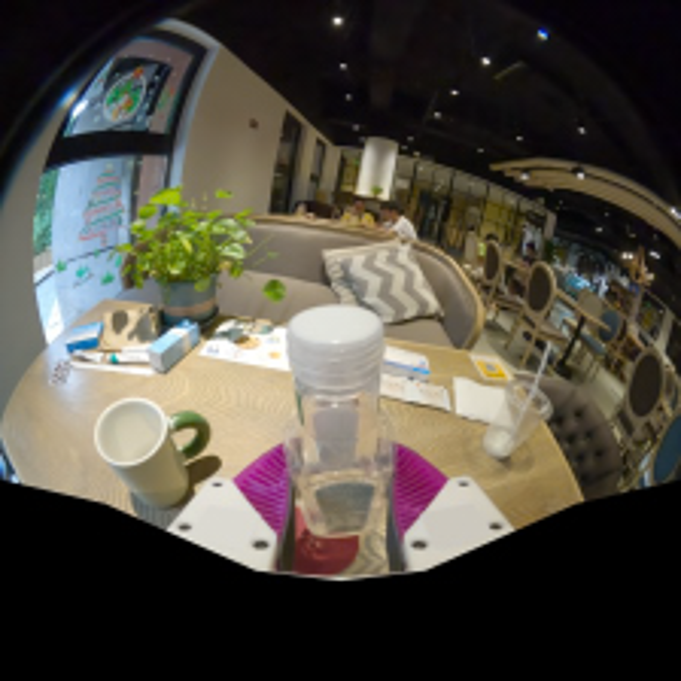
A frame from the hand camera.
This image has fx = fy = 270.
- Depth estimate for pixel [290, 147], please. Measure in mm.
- About 3318mm
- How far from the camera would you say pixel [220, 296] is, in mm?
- About 1125mm
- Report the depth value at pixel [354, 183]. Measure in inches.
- About 213in
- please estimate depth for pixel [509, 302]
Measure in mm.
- About 2393mm
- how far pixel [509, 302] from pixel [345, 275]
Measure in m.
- About 2.09m
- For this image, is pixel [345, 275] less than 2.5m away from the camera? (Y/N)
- Y
